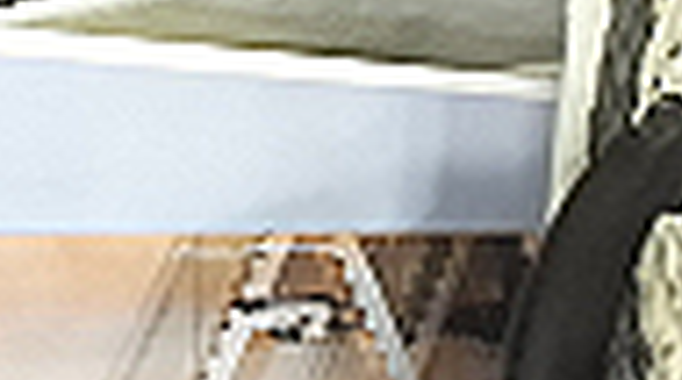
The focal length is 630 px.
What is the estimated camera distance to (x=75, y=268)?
173 mm

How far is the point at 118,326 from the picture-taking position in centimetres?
17.6

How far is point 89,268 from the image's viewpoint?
0.175m

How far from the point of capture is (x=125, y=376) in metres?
0.176

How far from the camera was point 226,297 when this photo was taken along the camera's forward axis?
18.5 cm
